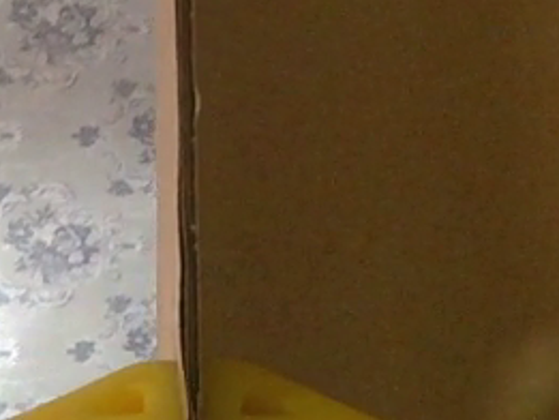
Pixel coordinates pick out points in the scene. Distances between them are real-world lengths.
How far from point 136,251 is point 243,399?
0.377 metres

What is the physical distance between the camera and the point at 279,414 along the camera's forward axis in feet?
0.267

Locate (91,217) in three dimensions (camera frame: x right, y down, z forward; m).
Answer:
(-0.101, 0.004, 0.445)

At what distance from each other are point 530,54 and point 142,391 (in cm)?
10.7

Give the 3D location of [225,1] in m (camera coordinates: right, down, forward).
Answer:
(-0.008, -0.032, 0.125)

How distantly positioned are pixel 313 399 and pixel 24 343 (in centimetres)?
39.3

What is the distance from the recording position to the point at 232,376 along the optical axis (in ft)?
0.292

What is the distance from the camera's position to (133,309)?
46.0cm

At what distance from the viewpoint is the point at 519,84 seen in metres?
0.160

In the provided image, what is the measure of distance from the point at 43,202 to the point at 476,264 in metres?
0.322

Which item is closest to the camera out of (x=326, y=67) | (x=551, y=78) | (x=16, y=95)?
(x=326, y=67)

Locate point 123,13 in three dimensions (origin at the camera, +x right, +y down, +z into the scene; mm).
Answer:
(-82, -103, 428)

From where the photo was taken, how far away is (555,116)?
165 mm

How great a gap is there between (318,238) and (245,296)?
17 millimetres

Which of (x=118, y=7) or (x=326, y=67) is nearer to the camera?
(x=326, y=67)

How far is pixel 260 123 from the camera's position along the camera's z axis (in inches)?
5.14

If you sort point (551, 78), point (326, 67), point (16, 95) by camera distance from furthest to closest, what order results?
point (16, 95), point (551, 78), point (326, 67)

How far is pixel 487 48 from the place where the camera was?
15.5cm

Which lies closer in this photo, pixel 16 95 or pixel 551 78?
pixel 551 78

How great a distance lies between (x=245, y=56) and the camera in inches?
5.04

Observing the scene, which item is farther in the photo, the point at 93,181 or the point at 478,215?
the point at 93,181

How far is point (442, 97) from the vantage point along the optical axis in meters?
0.152
